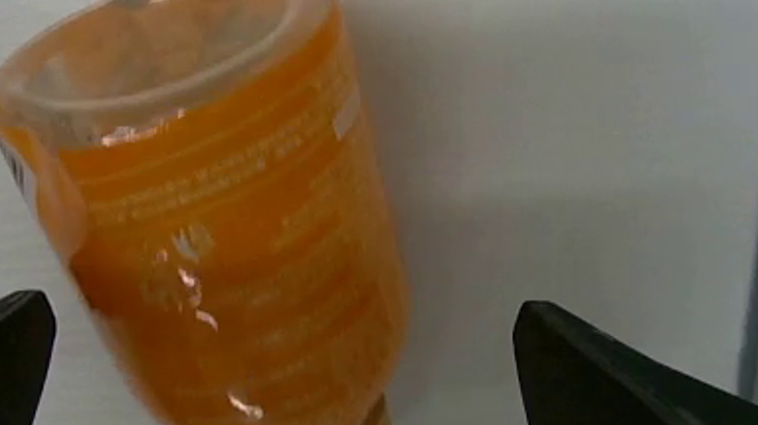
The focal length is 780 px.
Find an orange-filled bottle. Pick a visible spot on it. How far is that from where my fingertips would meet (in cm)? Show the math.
Where the fingertips would meet: at (280, 319), depth ≈ 14.9 cm
Orange-filled bottle: at (183, 131), depth ≈ 11.2 cm
Forward = object depth - fingertip depth = 11.2 - 14.9 = -3.7 cm
Right of the fingertips ≈ -1.3 cm
Down from the fingertips ≈ -3.1 cm
Total distance = √(forward² + right² + down²) = √((-3.7)² + (-1.3)² + (-3.1)²) = 5.0 cm
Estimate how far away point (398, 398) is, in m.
0.219
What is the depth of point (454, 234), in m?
0.201
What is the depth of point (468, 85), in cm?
18.7
